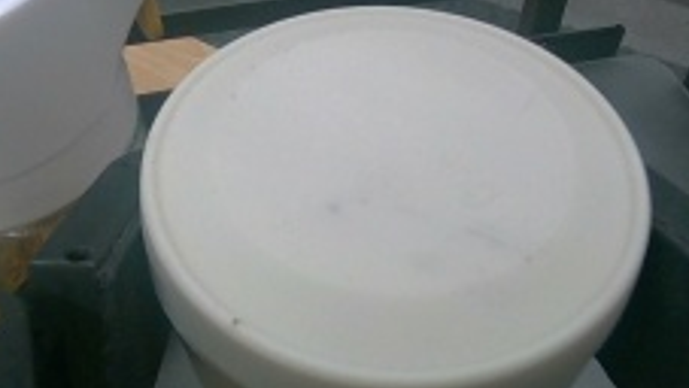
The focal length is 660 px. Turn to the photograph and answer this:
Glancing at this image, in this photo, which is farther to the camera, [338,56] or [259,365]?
[338,56]

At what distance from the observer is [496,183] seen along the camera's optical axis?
3.05 inches

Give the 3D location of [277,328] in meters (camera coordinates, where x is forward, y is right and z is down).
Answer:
(0.065, -0.007, 0.013)

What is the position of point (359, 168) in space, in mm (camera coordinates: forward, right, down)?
(78, 2, -3)

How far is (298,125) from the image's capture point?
0.082 metres

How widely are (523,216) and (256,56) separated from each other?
0.133 ft

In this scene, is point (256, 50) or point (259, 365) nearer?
point (259, 365)

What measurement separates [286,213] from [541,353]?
30 mm

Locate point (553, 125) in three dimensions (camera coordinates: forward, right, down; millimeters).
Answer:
(83, 26, -9)

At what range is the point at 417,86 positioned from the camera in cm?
8.6

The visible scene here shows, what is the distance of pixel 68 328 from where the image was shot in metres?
0.074

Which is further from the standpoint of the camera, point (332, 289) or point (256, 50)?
point (256, 50)

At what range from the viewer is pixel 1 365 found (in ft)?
0.201

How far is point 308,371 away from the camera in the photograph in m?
0.063

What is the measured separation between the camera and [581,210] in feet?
0.248

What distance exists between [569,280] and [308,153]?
32 mm

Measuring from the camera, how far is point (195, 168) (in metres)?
0.077

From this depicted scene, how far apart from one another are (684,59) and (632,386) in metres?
1.501

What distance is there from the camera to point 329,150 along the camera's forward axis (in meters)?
0.080

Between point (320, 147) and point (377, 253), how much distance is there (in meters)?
0.016
